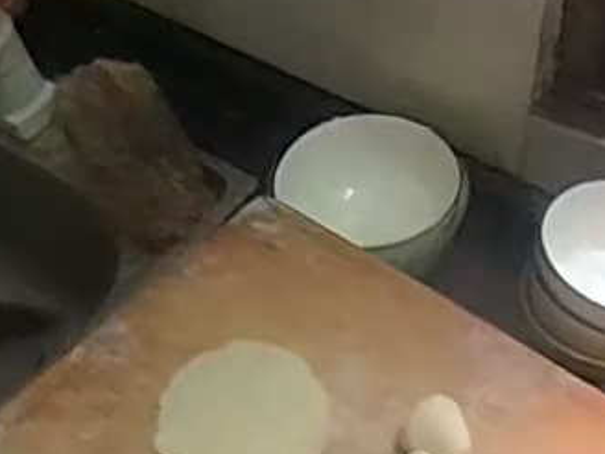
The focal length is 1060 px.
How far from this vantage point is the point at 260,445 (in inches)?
22.66

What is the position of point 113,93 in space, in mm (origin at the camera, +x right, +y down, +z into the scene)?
(-149, -105, 857)

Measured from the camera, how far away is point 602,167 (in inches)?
28.51

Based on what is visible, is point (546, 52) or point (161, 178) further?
point (161, 178)

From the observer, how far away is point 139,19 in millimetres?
981

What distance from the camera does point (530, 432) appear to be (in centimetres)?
56.6

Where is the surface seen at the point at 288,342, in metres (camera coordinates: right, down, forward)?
(-0.008, 0.069, 0.626)

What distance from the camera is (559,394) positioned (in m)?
0.580

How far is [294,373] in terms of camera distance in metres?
0.608

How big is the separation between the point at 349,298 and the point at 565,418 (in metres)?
0.151

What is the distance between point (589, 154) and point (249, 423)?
31.1cm

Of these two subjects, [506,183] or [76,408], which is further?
[506,183]

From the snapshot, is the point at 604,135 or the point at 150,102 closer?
the point at 604,135

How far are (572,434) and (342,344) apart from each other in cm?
14.4

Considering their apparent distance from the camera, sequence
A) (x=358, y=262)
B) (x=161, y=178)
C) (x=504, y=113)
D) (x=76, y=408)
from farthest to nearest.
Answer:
1. (x=161, y=178)
2. (x=504, y=113)
3. (x=358, y=262)
4. (x=76, y=408)

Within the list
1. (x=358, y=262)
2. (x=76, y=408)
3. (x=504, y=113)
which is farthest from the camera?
(x=504, y=113)

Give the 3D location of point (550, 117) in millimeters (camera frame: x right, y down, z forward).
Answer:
(172, -76, 726)

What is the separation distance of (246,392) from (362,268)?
0.113 metres

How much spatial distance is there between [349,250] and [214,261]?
8.5 centimetres

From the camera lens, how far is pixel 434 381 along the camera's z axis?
59.7cm

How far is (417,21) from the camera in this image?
30.08 inches

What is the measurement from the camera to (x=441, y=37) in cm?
75.7

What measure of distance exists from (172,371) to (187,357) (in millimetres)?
12
